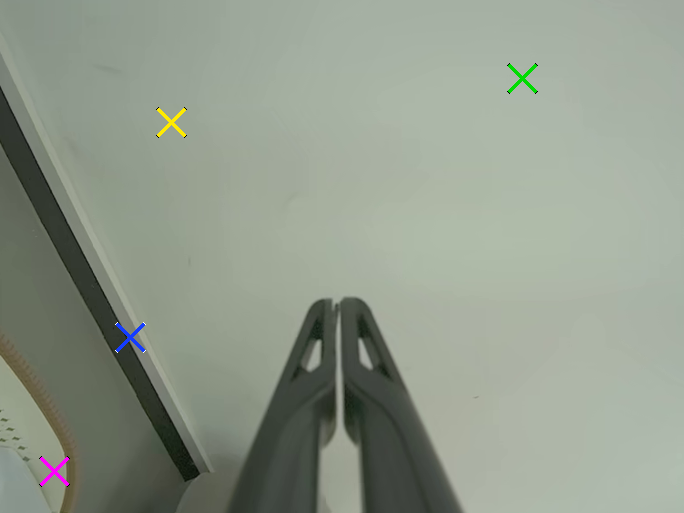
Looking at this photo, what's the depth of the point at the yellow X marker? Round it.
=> The z-distance from the camera to the point at the yellow X marker is 22 inches.
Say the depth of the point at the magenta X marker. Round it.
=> The point at the magenta X marker lies at roughly 17 inches from the camera.
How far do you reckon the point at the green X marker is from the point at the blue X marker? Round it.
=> The 3D distance between the point at the green X marker and the point at the blue X marker comes to 27 inches.
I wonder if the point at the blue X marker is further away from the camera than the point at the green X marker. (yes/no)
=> Yes.
